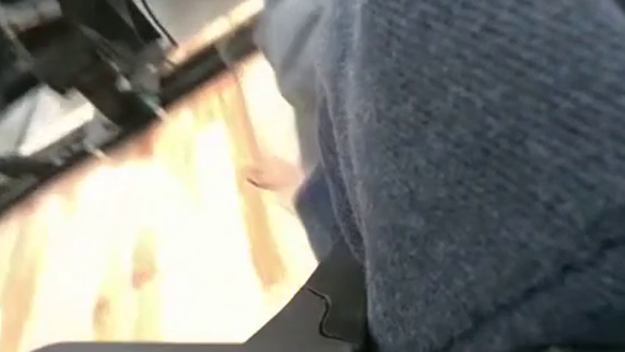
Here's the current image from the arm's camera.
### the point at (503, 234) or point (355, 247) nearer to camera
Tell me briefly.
The point at (503, 234), by the look of it.

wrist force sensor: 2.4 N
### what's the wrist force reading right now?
2.4 N

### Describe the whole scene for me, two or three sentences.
Dark blue-grey fabric with a visible seam fills the right side of the view. To the left is a light wood-grain surface, washed out by bright light, with blurry black equipment in the upper left corner. A dark grey piece, probably part of the gripper, runs along the bottom edge.

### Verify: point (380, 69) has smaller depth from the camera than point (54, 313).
yes

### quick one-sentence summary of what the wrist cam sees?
A blurry close-up of dark blue-grey fabric on the right, with a brightly lit wooden surface and some dark equipment to the left.

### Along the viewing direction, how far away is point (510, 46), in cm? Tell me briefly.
Somewhere near 6.0 centimeters.

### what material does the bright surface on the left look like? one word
Wood

